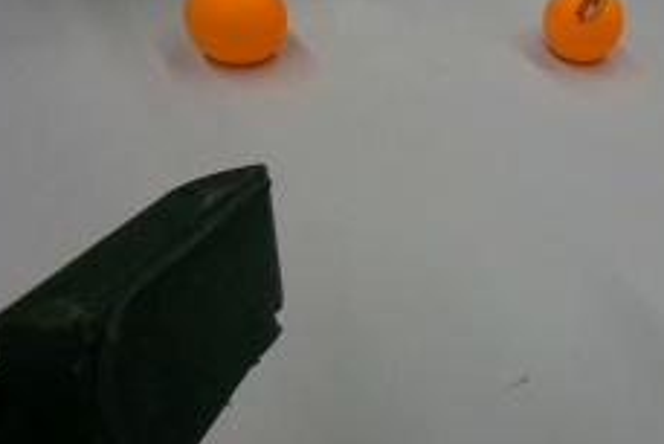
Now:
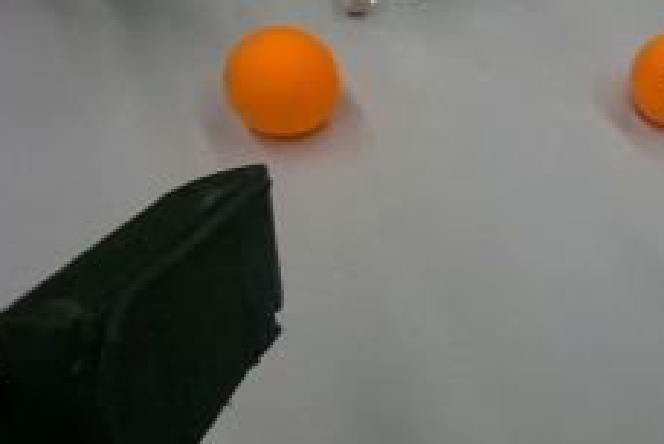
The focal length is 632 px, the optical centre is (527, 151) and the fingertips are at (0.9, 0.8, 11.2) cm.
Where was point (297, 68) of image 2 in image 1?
[250, 1]
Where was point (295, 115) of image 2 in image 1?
[249, 43]
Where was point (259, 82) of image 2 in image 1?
[215, 11]
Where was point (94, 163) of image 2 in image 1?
[62, 84]
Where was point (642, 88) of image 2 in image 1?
[552, 28]
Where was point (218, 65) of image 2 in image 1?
[178, 1]
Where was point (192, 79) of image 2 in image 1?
[152, 22]
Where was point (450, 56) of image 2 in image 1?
[386, 11]
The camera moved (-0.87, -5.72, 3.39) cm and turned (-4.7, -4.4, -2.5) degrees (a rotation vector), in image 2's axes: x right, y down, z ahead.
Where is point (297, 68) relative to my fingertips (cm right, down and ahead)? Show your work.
In image 1: (250, 1)
Lens distortion: small
With the camera's turn undone = (250, 1) rotated by (4.7, 4.4, 2.5) degrees = (308, -61)
Disparity in y = -61 - 68 = -129 px
Pixels from centre = -61 - 151 = -212 px
Depth = (focal length × move down - pixels from centre × move ahead) / disparity = (632 × (-5.72) - (-212) × 3.39) / (-129) = (-3615.04 - (-718.68)) / (-129) = -2896.36 / (-129) = 22.5 cm
Right of the camera = (x - centre x) × depth / focal length = (297 - 527) × 22.5 / 632 = -8.2 cm
Down from the camera = (y - centre y) × depth / focal length = (68 - 151) × 22.5 / 632 = -3.0 cm
From the fingertips = (right, down, depth) - fingertips = (-8.2, -3.0, 22.5) - (0.9, 0.8, 11.2) = (-9.1, -3.8, 11.3) cm
If I closed now, would that point be between the fingertips? no
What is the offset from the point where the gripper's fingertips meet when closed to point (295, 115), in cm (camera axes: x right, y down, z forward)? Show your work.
In image 1: (249, 43)
Lens distortion: small
With the camera's turn undone = (249, 43) rotated by (4.7, 4.4, 2.5) degrees = (307, -18)
Disparity in y = -18 - 115 = -133 px
Pixels from centre = -18 - 151 = -169 px
Depth = (focal length × move down - pixels from centre × move ahead) / disparity = (632 × (-5.72) - (-169) × 3.39) / (-133) = (-3615.04 - (-572.91)) / (-133) = -3042.13 / (-133) = 22.9 cm
Right of the camera = (x - centre x) × depth / focal length = (295 - 527) × 22.9 / 632 = -8.4 cm
Down from the camera = (y - centre y) × depth / focal length = (115 - 151) × 22.9 / 632 = -1.3 cm
From the fingertips = (right, down, depth) - fingertips = (-8.4, -1.3, 22.9) - (0.9, 0.8, 11.2) = (-9.3, -2.1, 11.7) cm
If I closed now, would that point be between the fingertips? no
